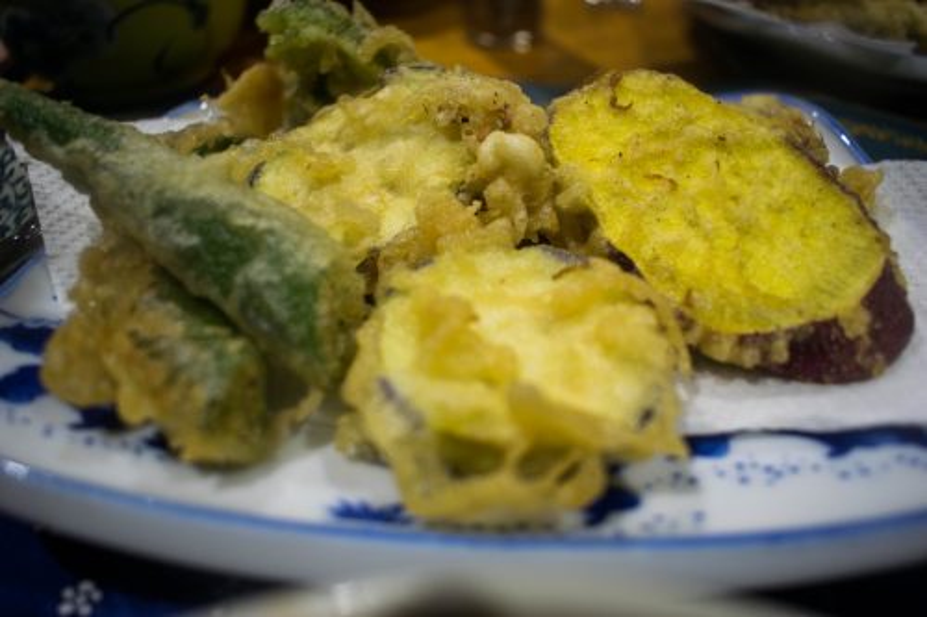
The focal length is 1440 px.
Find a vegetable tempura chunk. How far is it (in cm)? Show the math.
Position in the image: (514, 380)
Edge pixels: (355, 406), (685, 354)
Size in pixels = √((685 − 355)² + (406 − 354)²) = 334 px
True size ≈ 5.4 cm
Depth = focal length × true size / size in pixels = 1440 × 5.4 / 334 = 23.3 cm
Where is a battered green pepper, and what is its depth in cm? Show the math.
Position in the image: (162, 360)
Edge pixels: (71, 289), (271, 447)
Size in pixels = √((271 − 71)² + (447 − 289)²) = 255 px
True size ≈ 4.3 cm
Depth = focal length × true size / size in pixels = 1440 × 4.3 / 255 = 24.3 cm
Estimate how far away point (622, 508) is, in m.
0.230
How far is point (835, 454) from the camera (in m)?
0.242
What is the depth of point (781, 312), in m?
0.258
